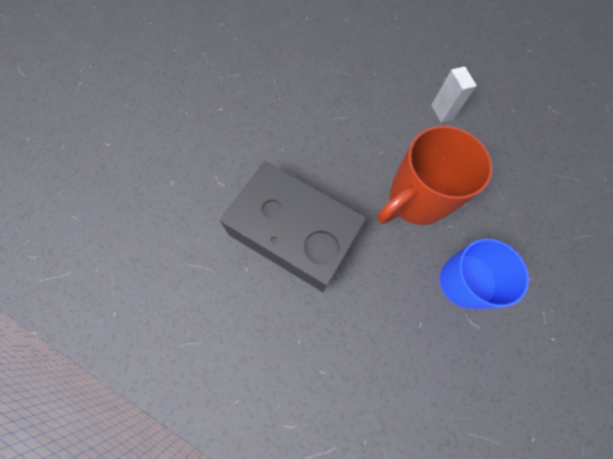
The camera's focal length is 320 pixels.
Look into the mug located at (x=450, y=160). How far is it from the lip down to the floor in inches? ~2.9 inches
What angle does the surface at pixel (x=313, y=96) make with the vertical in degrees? ~90 deg
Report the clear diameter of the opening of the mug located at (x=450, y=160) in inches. ~2.7 inches
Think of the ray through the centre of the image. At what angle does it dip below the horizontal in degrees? ~70 deg
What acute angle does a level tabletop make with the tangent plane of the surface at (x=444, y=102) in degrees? ~90 deg
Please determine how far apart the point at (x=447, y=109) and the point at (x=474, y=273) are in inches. ~7.4 inches
